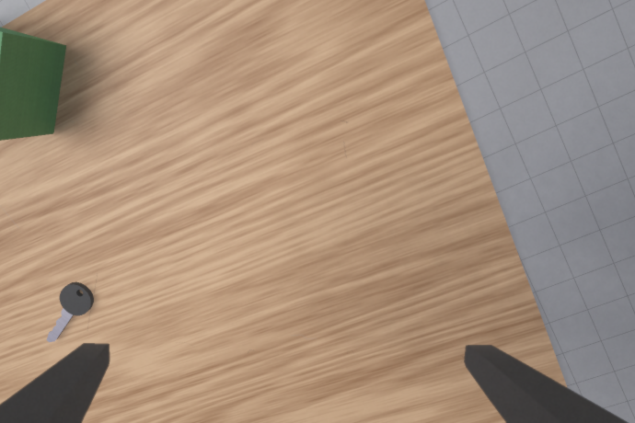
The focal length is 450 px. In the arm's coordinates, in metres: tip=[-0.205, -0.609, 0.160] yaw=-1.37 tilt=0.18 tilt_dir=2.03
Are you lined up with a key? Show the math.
Key: at (71, 306)
Going straight down, the gripper lands at: (304, 249)
Error right in the picture ≈ -0.127 m
Error up in the picture ≈ -0.041 m
Picture right, in the arm's axes = (cos(yaw), sin(yaw)) = (cos(-1.37), sin(-1.37)) = (0.199, -0.980)
Picture up, in the arm's axes = (-sin(yaw), cos(yaw)) = (0.980, 0.199)
Move = error right × picture right + error up × picture up = -0.127 × (0.199, -0.980) + (-0.041) × (0.980, 0.199) = (-0.065, 0.116) m
New position = tip + move = (-0.205, -0.609) + (-0.065, 0.116) = (-0.270, -0.493) m
Length of the move = √((-0.065)² + 0.116²) = 0.133 m
Lined up (within 0.02 m)? 0.133 ≥ 0.02, so no
